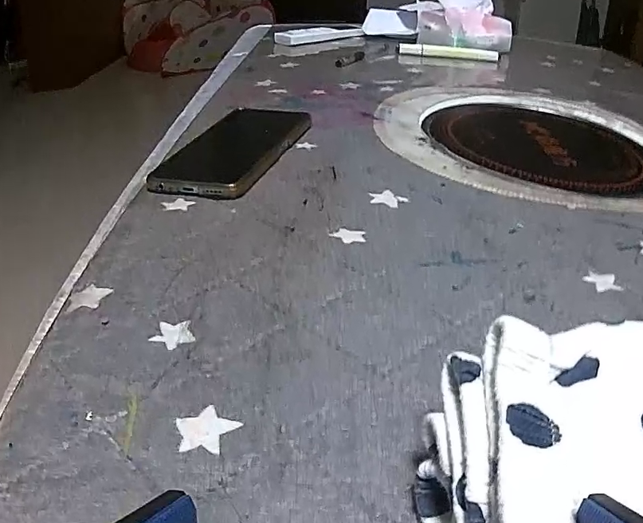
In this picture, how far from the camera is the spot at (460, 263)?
32.7cm
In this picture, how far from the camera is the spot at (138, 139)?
244.0cm
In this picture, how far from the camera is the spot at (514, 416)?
16.5cm
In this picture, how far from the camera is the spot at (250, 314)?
28.7cm
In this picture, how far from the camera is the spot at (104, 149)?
236.9cm
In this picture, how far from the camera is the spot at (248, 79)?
68.1cm
